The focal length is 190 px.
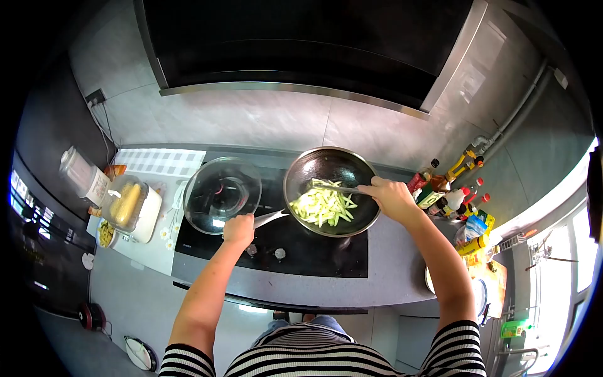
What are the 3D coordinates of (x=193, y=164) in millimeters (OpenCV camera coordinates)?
(-550, -149, 805)

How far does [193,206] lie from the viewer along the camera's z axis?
647 millimetres

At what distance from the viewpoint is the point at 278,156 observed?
2.731ft

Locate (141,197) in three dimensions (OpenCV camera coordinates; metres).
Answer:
(-0.658, 0.007, 0.549)

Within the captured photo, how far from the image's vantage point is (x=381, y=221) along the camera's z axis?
29.30 inches

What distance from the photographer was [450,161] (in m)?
0.756

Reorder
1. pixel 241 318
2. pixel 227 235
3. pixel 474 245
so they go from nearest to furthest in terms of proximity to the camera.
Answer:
pixel 227 235, pixel 474 245, pixel 241 318

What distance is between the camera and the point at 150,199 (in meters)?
0.591

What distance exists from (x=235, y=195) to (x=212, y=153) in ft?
1.046

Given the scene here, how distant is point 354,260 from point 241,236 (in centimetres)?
41.5

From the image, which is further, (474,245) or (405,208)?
(474,245)

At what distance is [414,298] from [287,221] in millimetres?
596

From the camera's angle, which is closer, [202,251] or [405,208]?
[405,208]

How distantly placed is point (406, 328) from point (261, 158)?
1.605 metres

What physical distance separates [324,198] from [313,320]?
1.889 feet

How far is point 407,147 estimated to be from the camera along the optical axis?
0.728 metres

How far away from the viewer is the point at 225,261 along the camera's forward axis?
0.388m

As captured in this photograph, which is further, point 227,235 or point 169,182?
point 169,182

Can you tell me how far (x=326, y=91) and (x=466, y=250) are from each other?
0.905 meters

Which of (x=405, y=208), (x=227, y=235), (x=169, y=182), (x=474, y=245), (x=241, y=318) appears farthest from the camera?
(x=241, y=318)

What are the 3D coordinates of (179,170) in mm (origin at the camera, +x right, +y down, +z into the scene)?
(-626, -119, 781)

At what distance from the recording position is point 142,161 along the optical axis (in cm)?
78.9

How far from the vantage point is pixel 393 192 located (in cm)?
37.8
